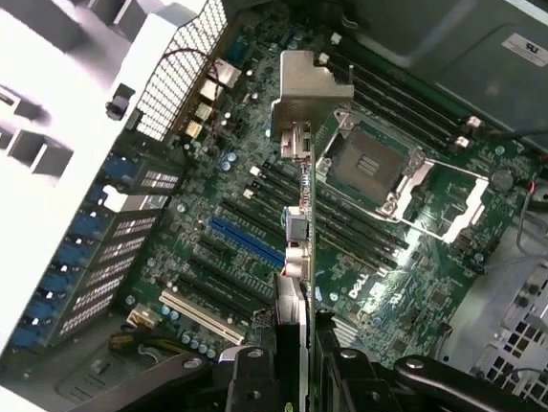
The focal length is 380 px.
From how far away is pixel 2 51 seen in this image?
36.4 cm

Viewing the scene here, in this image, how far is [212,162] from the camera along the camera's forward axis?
0.351m

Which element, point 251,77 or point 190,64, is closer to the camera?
point 190,64

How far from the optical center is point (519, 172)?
0.349 metres

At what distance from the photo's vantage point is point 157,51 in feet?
0.659

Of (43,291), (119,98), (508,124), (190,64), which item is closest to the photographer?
(119,98)

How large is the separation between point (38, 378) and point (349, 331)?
24.7 centimetres

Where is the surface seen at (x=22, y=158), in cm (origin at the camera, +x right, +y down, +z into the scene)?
(-22.6, -4.2, 33.5)

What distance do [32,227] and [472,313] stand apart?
1.458ft

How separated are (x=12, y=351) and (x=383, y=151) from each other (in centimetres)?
32.4

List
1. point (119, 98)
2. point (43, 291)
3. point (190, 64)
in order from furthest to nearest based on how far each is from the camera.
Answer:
point (190, 64) → point (43, 291) → point (119, 98)

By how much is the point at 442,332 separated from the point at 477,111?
205 millimetres

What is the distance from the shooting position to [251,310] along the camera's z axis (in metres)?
0.351

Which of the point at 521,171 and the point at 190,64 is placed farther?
the point at 521,171

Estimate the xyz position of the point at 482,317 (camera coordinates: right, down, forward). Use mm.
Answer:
(206, 110, 366)

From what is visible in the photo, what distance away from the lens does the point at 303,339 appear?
134 millimetres

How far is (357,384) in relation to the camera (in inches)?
3.46

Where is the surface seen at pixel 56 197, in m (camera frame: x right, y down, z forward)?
(-0.118, -0.004, 0.202)

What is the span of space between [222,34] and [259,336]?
26.5cm

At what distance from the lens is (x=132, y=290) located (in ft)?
1.160

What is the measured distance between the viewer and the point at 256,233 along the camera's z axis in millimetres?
350

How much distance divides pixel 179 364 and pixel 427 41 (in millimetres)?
296

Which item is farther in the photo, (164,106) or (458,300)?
(458,300)
